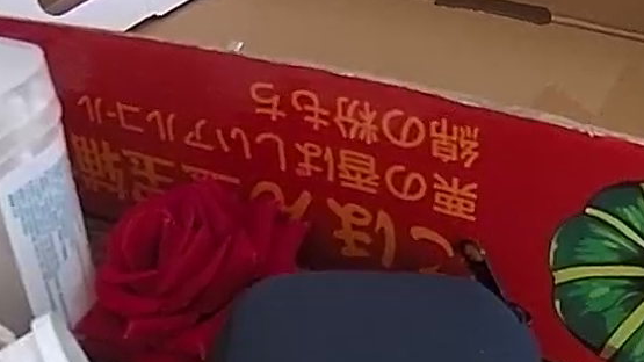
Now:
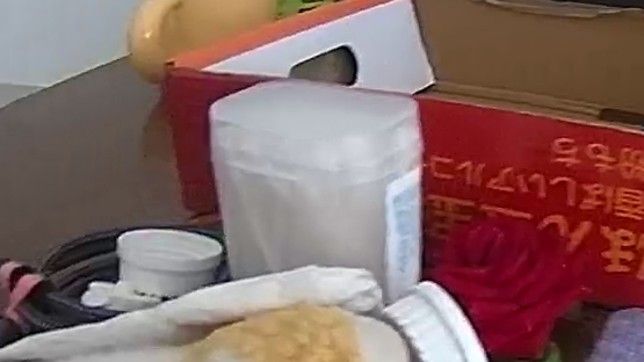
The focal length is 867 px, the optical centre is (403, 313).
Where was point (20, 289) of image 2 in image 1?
out of view
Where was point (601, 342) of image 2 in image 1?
out of view
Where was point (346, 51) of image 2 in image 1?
out of view
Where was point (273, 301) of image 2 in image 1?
out of view
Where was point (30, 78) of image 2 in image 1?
out of view
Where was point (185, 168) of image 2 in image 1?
out of view
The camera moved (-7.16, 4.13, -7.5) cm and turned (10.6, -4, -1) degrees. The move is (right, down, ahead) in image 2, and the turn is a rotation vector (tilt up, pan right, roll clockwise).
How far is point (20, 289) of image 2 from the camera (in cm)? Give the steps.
Match in image 1: out of view, so can't triangulate
Estimated depth: about 29.7 cm
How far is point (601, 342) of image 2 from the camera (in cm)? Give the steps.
Match in image 1: out of view, so can't triangulate
Estimated depth: about 28.4 cm
